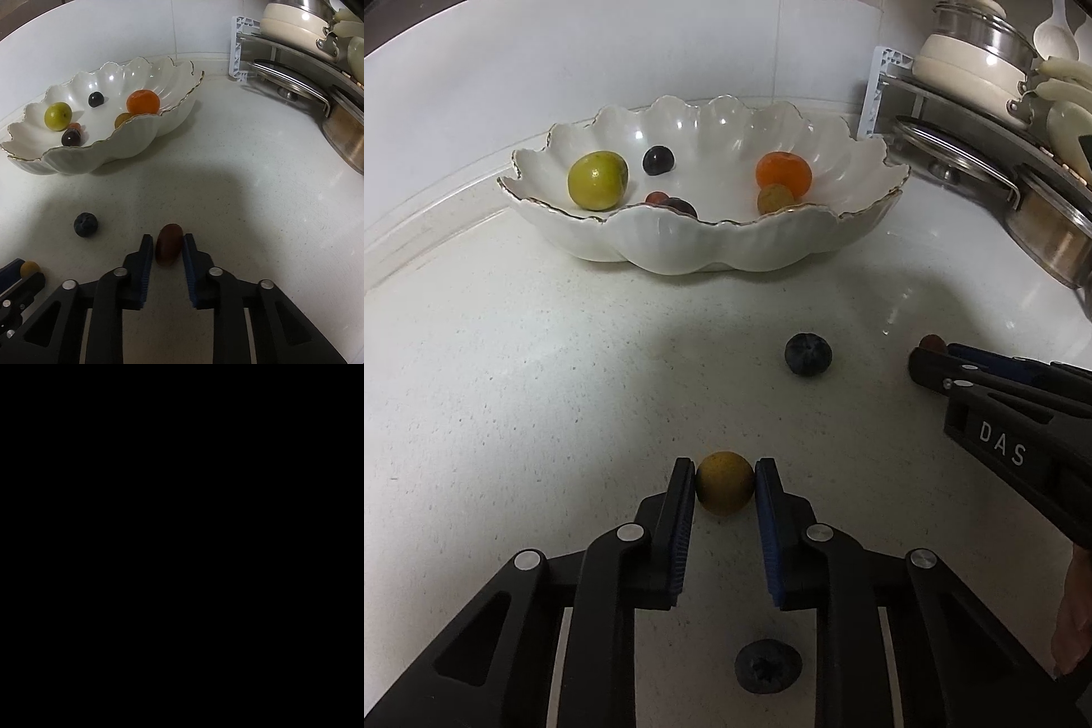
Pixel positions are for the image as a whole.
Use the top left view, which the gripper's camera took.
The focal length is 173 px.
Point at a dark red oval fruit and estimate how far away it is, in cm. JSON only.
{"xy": [169, 247], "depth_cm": 11.3}
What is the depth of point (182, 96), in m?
0.194
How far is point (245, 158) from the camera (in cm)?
17.6
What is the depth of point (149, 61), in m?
0.293
